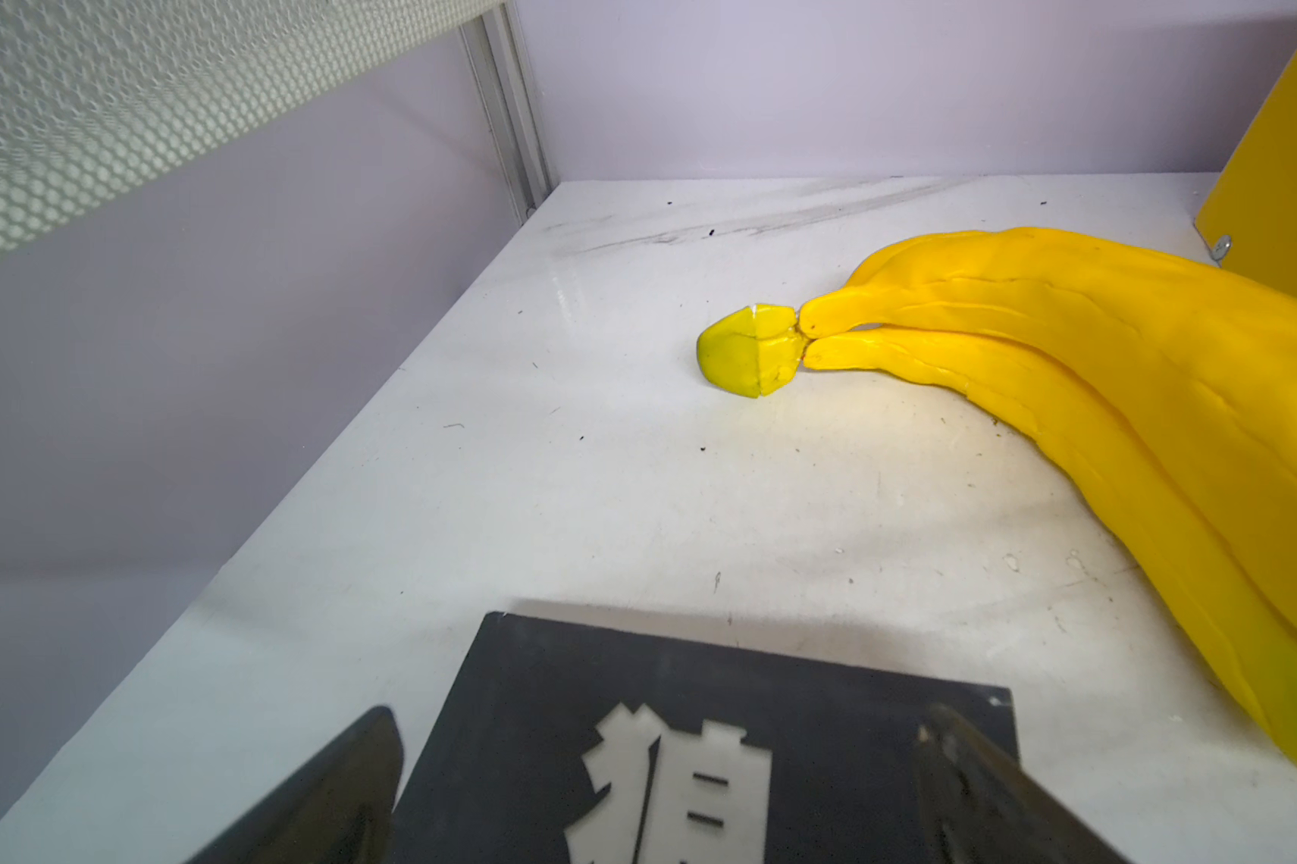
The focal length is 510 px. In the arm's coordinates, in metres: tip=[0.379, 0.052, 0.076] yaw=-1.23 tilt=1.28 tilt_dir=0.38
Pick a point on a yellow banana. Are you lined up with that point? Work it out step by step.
Yellow banana: at (1254, 389)
Spot straight below the gripper: (686, 797)
Gap right in the image: about 0.135 m
Gap up in the image: about 0.055 m
Image right, in the arm's axes = (cos(yaw), sin(yaw)) = (cos(-1.23), sin(-1.23)) = (0.334, -0.942)
Image up, in the arm's axes = (-sin(yaw), cos(yaw)) = (0.942, 0.334)
Move = gap right * image right + gap up * image up = 0.135 * (0.334, -0.942) + 0.055 * (0.942, 0.334) = (0.097, -0.109) m
Goal = tip + move = (0.379, 0.052) + (0.097, -0.109) = (0.476, -0.057) m
Length of the move = sqrt(0.097^2 + (-0.109)^2) = 0.146 m
Lined up (within 0.02 m)? 0.146 >= 0.02, so no
